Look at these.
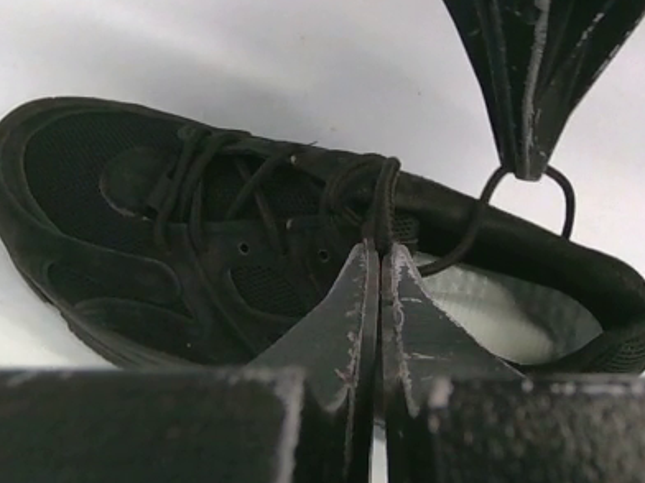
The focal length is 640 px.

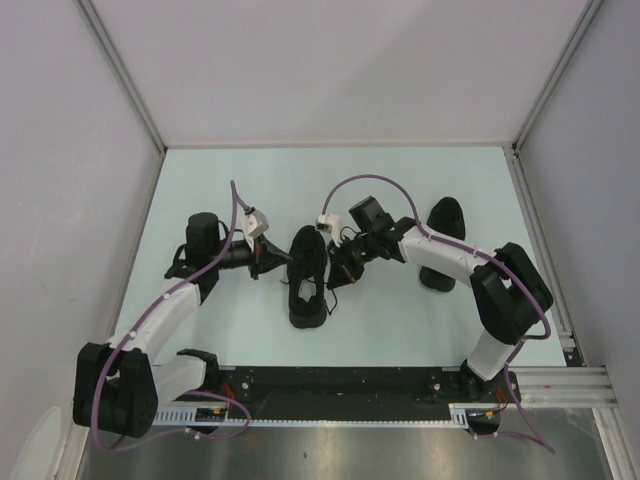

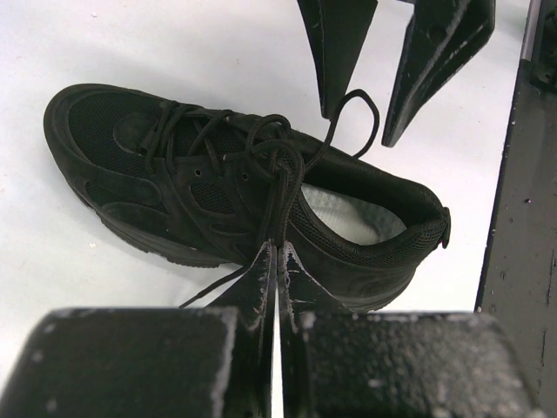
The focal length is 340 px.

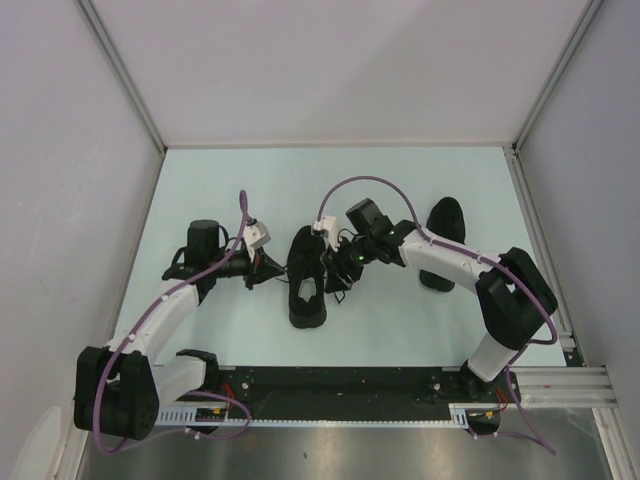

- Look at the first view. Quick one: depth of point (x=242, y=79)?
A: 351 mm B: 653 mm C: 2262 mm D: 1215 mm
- A
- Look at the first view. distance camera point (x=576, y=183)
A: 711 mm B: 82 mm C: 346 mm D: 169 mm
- C
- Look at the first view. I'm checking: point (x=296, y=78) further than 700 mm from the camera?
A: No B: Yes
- A
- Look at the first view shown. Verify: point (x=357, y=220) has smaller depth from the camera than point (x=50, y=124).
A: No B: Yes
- B
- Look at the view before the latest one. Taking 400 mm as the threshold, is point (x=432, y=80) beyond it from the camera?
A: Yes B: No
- B
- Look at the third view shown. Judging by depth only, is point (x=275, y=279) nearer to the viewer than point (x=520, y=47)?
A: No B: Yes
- B
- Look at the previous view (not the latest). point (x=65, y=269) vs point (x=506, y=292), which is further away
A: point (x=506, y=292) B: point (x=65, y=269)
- A
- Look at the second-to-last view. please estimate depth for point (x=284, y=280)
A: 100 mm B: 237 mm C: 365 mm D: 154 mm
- A
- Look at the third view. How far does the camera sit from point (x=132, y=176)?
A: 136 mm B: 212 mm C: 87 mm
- B
